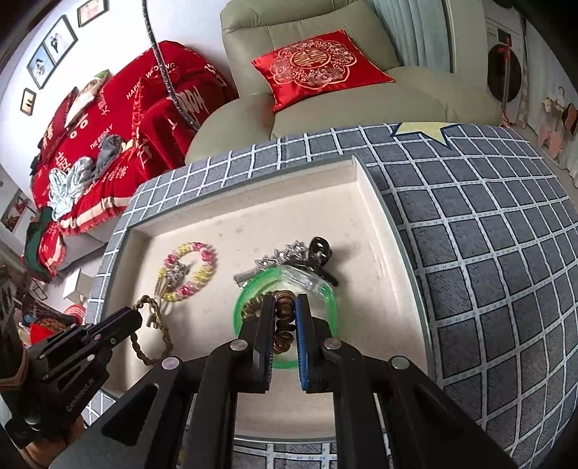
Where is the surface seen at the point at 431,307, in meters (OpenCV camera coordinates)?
(0.107, 0.044, 0.129)

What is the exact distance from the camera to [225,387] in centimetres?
5.4

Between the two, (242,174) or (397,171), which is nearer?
(397,171)

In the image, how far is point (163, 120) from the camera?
60.0 centimetres

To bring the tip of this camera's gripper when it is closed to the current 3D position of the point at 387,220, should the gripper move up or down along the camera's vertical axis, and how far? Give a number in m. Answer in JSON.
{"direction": "up", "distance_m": 0.055}

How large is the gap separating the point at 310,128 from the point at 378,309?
0.474 metres

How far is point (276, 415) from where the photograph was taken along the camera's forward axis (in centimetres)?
12.1

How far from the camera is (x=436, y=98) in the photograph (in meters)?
0.400

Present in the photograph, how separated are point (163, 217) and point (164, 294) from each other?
9.6cm

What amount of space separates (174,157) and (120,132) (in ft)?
2.893

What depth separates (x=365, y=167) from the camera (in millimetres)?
169

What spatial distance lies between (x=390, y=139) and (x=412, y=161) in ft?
0.170

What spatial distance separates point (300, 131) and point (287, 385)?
1.689 feet

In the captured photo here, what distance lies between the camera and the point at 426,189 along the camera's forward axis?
181mm

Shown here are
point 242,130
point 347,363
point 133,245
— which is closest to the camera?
point 347,363

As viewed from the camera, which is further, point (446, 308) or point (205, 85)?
point (205, 85)

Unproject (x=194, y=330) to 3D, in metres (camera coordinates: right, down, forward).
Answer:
(-0.076, 0.073, 0.173)

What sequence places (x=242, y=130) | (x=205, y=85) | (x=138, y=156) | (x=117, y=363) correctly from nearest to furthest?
(x=117, y=363)
(x=242, y=130)
(x=138, y=156)
(x=205, y=85)

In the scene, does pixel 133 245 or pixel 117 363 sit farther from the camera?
pixel 133 245

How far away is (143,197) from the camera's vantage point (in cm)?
34.1

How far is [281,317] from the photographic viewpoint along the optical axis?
0.121m

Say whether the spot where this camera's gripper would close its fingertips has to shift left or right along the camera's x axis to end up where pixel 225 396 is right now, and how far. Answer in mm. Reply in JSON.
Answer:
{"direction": "left", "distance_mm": 17}

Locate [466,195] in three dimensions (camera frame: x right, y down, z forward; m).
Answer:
(0.185, -0.051, 0.162)

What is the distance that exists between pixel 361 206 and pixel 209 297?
16.0 centimetres

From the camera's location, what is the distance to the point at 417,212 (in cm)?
17.2

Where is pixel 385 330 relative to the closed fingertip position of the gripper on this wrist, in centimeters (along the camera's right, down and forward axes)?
(6.9, 2.1, 0.3)

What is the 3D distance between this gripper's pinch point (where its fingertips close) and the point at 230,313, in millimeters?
64
